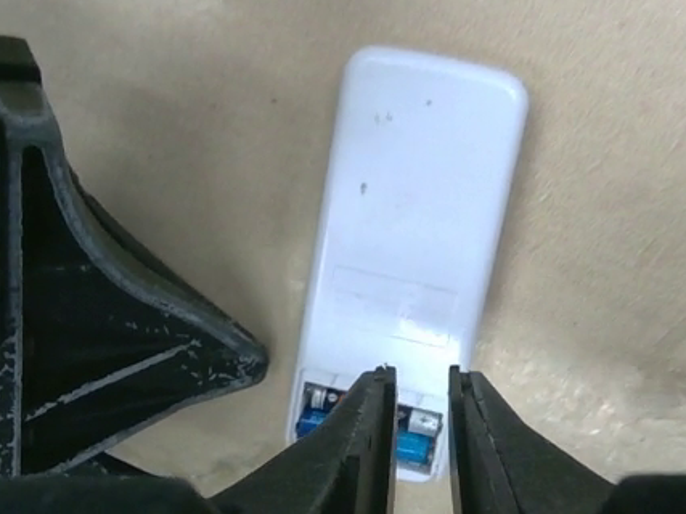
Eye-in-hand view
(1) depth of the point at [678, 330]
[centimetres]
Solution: 20.8 centimetres
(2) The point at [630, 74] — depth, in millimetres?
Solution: 197 millimetres
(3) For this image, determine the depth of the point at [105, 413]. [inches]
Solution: 8.1 inches
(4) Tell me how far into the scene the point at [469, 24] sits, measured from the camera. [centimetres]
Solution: 20.6 centimetres
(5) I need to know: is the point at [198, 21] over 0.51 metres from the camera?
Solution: No
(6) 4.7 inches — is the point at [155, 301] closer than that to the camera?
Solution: No
